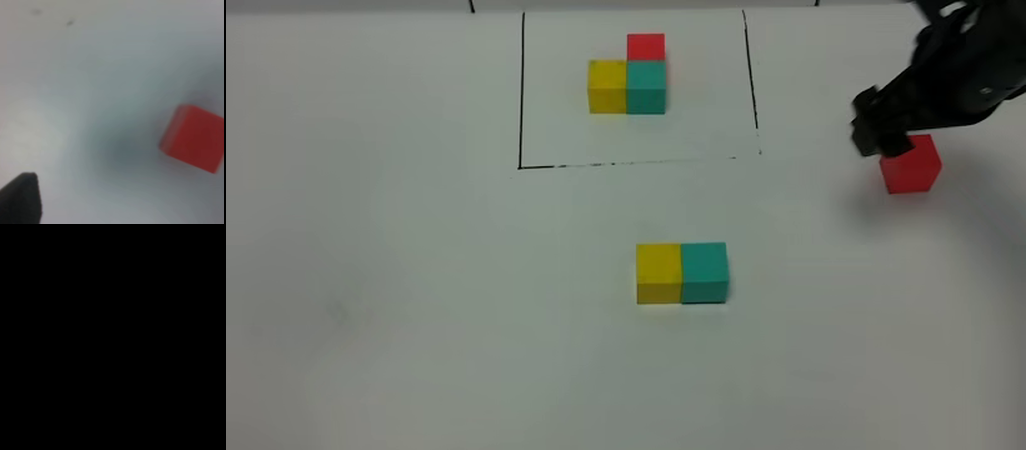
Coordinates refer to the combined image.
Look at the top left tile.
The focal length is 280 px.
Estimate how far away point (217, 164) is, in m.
0.209
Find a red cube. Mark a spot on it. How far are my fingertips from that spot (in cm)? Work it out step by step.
Where the fingertips would meet: at (136, 185), depth ≈ 12.0 cm
Red cube: at (197, 137), depth ≈ 21.0 cm
Forward = object depth − fingertip depth = 21.0 − 12.0 = 9.0 cm
Right of the fingertips ≈ 4.9 cm
Down from the fingertips ≈ -1.3 cm
Total distance = √(forward² + right² + down²) = √(9.0² + 4.9² + (-1.3)²) = 10.3 cm
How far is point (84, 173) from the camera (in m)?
0.251
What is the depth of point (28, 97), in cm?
24.6
